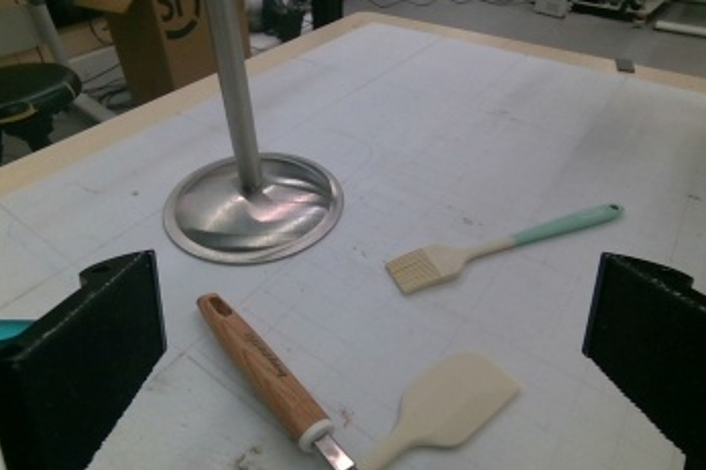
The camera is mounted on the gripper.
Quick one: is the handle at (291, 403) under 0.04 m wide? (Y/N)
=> Y
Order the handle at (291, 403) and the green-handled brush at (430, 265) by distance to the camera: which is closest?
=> The handle
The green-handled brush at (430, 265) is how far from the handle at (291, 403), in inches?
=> Roughly 5.6 in
